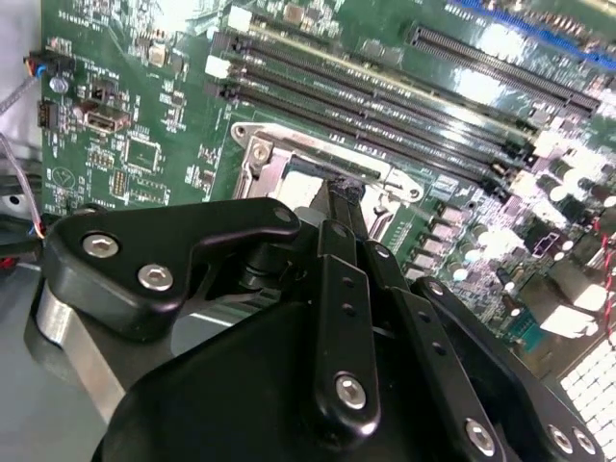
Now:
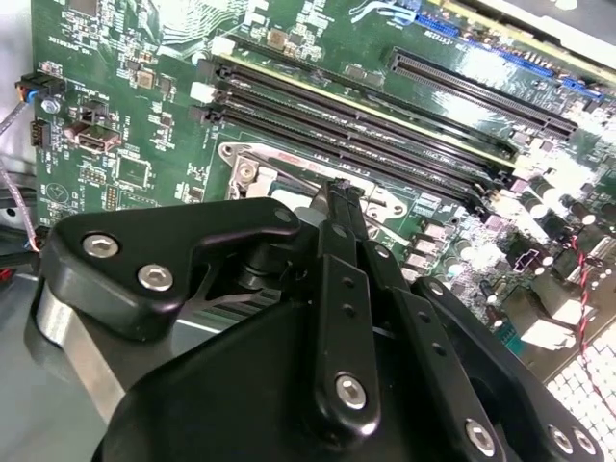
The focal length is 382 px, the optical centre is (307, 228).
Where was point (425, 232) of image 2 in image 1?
[442, 216]
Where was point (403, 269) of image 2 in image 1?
[419, 257]
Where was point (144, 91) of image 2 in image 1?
[156, 69]
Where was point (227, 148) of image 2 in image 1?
[240, 129]
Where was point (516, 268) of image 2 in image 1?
[535, 253]
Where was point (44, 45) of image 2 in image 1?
[54, 21]
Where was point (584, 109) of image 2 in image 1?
[606, 86]
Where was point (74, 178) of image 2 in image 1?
[81, 162]
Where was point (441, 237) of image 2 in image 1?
[458, 222]
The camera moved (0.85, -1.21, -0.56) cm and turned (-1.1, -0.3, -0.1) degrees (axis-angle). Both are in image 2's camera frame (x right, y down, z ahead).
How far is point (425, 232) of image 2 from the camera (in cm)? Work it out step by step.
Match in image 1: (442, 216)
Lens distortion: small
Corrected for the turn = (442, 216) rotated by (1.1, 0.3, 0.1) degrees = (444, 209)
Parallax in y = 209 − 232 = -23 px
Pixels from centre = 209 − 228 = -19 px
Depth = (focal length × move down − pixels from centre × move ahead) / parallax = (382 × (-1.21) − (-19) × (-0.56)) / (-23) = (-462.22 − 10.64) / (-23) = -472.86 / (-23) = 20.6 cm
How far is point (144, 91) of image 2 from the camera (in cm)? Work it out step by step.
Match in image 1: (156, 69)
Lens distortion: small
Corrected for the turn = (156, 69) rotated by (1.1, 0.3, 0.1) degrees = (157, 60)
Parallax in y = 60 − 91 = -31 px
Pixels from centre = 60 − 228 = -168 px
Depth = (focal length × move down − pixels from centre × move ahead) / parallax = (382 × (-1.21) − (-168) × (-0.56)) / (-31) = (-462.22 − 94.08) / (-31) = -556.3 / (-31) = 17.9 cm
